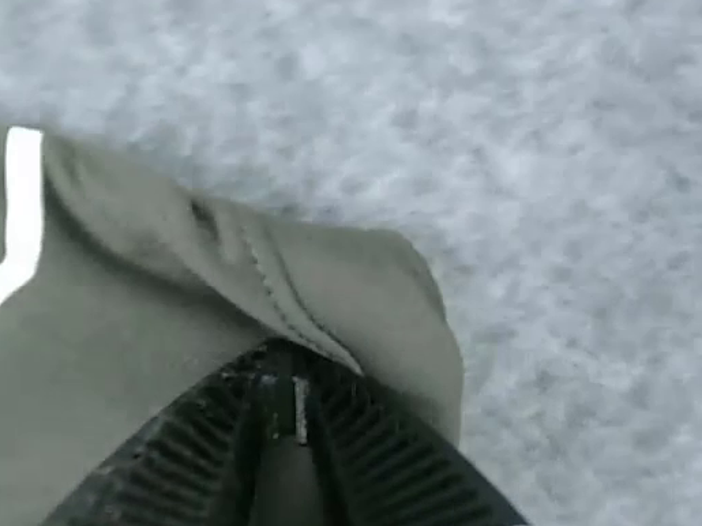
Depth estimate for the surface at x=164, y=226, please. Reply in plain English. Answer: The surface at x=164, y=226 lies at roughly 4.2 in from the camera.
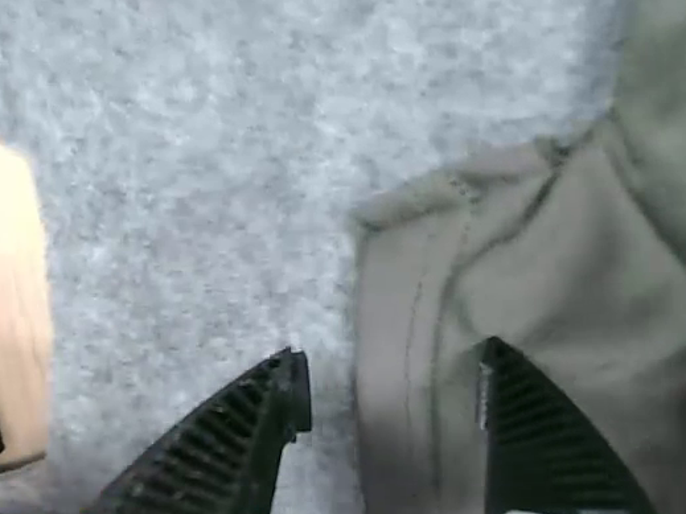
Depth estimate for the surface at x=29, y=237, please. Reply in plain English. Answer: The surface at x=29, y=237 lies at roughly 5.2 in from the camera.
